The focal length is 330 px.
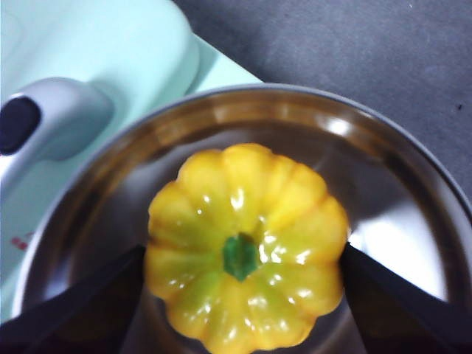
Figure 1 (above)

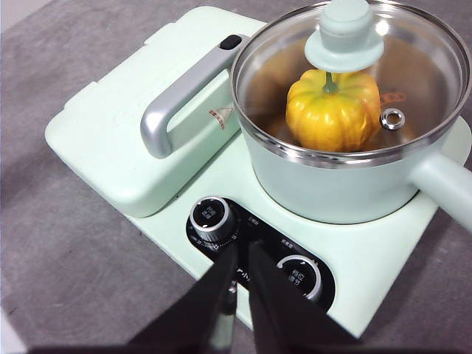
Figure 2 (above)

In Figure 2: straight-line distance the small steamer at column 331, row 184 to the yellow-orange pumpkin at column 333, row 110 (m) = 0.078
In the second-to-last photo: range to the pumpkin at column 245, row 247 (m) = 0.099
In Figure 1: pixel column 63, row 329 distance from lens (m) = 0.075
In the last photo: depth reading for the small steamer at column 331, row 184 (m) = 0.219
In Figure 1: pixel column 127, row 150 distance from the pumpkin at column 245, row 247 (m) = 0.056
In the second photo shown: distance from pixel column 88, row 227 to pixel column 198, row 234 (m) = 0.165
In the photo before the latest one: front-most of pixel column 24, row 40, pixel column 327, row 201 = pixel column 327, row 201
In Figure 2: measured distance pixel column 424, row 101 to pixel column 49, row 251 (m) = 0.393
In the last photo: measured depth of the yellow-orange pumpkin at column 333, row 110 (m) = 0.268
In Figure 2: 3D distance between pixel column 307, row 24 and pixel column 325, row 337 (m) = 0.268
